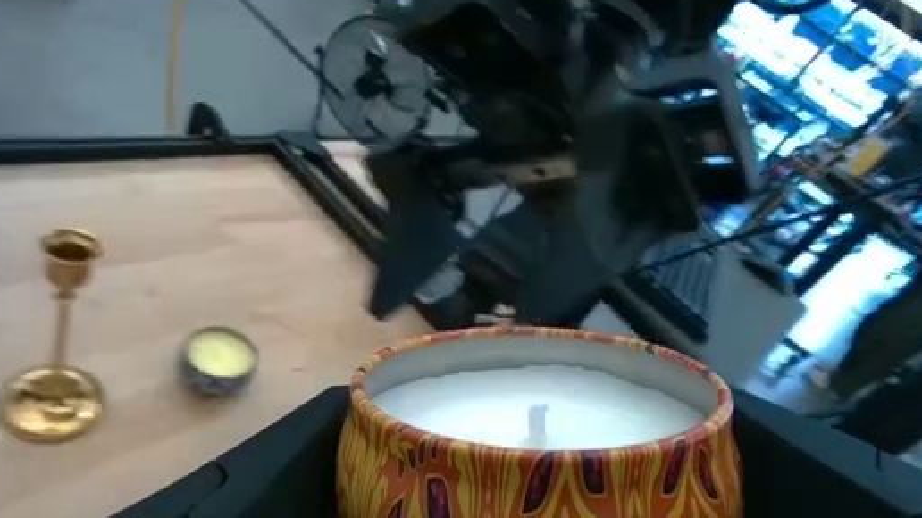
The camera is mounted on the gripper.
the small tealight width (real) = 2.4 in
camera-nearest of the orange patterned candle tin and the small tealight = The orange patterned candle tin
